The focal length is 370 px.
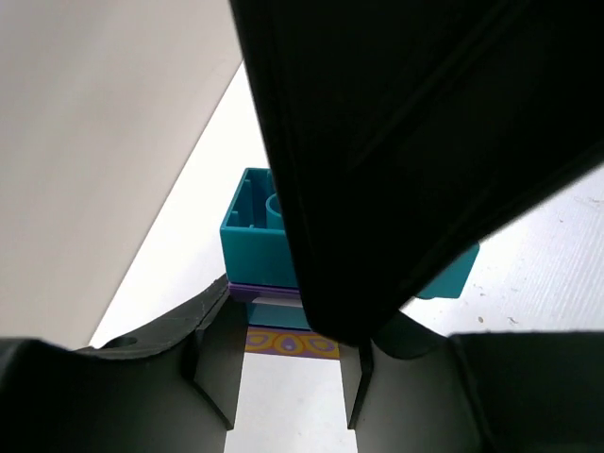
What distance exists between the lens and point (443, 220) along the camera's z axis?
60 mm

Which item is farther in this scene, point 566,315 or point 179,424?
point 566,315

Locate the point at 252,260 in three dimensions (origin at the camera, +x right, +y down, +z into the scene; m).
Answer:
(-0.014, 0.008, 0.100)

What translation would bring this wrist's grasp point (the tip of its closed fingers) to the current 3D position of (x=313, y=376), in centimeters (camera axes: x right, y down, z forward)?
(1.6, 14.3, 25.7)

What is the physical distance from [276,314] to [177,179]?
0.530m

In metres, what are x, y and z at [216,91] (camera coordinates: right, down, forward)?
(-0.146, -0.234, 0.611)

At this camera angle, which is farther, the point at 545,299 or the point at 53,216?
the point at 53,216

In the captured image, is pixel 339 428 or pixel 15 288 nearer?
pixel 339 428

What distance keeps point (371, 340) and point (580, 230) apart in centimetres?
36.7

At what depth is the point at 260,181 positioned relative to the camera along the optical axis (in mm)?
138

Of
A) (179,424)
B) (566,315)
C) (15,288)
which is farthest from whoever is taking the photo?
(15,288)

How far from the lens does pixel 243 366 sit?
0.445 metres

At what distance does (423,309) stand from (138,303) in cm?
41.2

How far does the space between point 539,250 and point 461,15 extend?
1.231 ft

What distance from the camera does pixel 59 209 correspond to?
48.1 centimetres

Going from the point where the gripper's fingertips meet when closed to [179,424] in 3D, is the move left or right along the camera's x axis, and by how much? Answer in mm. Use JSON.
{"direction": "left", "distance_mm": 18}

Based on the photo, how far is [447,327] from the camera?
366 mm

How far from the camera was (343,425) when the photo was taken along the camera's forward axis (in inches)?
14.84

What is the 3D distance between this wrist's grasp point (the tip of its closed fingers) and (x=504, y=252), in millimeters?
299

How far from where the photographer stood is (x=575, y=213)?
1.153 ft

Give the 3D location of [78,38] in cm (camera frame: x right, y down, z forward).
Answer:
(-26.8, -23.0, 43.3)

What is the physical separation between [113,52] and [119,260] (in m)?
0.297

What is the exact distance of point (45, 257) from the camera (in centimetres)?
48.7

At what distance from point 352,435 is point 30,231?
52.0cm

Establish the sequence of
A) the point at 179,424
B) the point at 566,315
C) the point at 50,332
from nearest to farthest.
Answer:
the point at 179,424, the point at 566,315, the point at 50,332

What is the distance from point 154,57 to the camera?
51.1cm

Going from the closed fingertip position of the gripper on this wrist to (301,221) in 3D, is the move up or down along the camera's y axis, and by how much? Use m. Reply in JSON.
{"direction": "up", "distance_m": 0.018}
